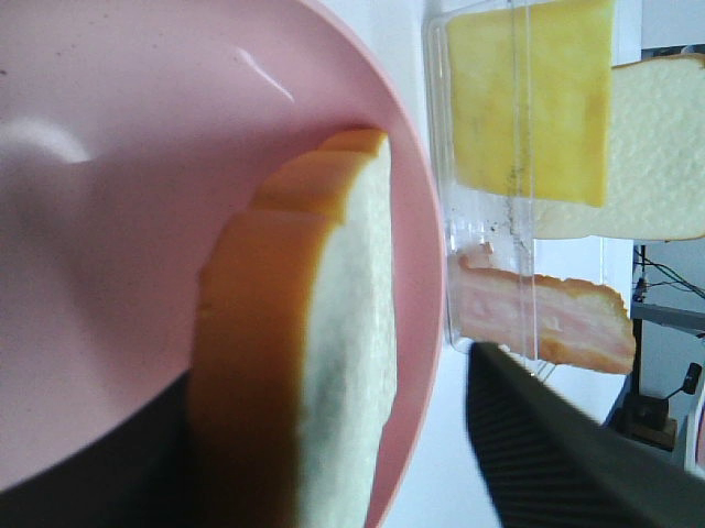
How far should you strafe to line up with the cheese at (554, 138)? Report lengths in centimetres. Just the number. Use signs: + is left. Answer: -8.6
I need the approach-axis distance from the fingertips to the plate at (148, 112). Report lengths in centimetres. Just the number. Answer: 4.9
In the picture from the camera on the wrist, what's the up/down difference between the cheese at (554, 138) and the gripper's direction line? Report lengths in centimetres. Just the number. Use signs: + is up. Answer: 3.2
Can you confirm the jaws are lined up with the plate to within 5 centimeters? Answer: No.
